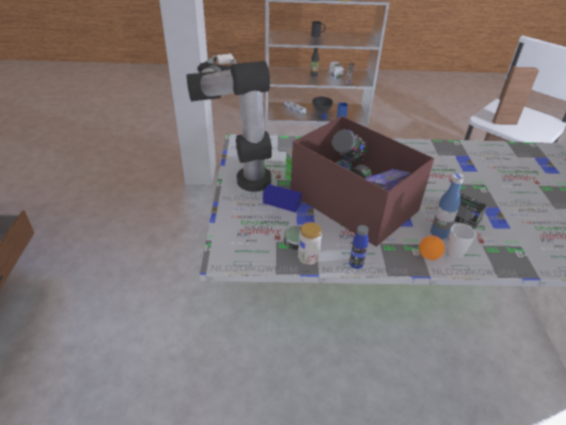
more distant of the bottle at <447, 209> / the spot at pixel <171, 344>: the spot at pixel <171, 344>
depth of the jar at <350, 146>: 1.46 m
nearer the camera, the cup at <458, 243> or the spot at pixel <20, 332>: the cup at <458, 243>
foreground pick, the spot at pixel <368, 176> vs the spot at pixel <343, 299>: the spot at pixel <368, 176>
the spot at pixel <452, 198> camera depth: 1.36 m
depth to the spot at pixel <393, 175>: 1.46 m
